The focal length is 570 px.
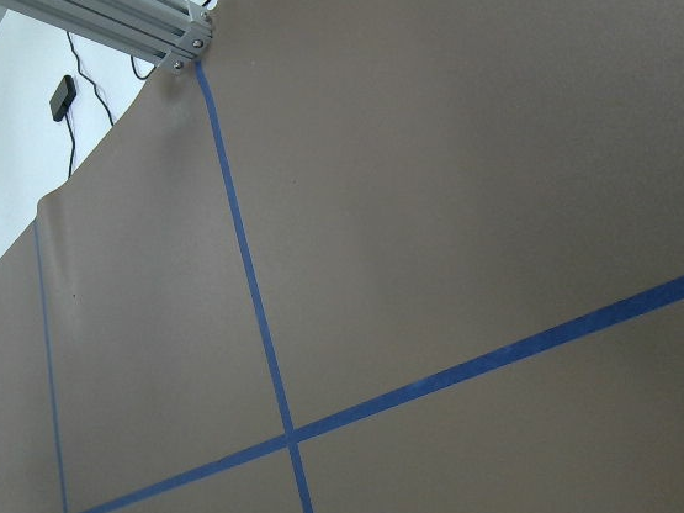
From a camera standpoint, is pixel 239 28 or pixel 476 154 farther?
pixel 239 28

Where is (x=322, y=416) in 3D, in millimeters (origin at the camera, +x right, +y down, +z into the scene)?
(-14, 116, 413)

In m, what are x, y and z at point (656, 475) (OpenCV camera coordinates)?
(0.151, 0.105, 0.268)

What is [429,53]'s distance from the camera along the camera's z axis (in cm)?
38.0

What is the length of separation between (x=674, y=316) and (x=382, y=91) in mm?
238

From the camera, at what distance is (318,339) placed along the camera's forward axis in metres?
0.422

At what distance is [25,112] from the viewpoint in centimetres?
114.5

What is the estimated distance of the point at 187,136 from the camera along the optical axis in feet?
1.837

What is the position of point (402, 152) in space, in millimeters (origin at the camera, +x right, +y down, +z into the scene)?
(41, -71, 387)

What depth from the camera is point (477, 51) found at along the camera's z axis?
355 mm

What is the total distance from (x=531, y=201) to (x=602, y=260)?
52 mm

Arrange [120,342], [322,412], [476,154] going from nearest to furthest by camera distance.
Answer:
[476,154] → [322,412] → [120,342]

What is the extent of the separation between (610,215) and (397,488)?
0.213 metres

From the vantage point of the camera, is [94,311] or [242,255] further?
[94,311]

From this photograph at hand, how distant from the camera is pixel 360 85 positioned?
41.7 centimetres

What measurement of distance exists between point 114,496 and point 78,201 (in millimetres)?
347

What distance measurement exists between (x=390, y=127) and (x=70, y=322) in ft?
1.634

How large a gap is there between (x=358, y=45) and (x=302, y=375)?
25.0 centimetres

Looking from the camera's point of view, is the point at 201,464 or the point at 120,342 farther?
the point at 120,342

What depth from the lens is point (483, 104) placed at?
1.144ft

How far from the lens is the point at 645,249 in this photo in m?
0.281

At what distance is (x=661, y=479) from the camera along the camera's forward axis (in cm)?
26.6

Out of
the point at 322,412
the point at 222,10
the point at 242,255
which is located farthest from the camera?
the point at 222,10
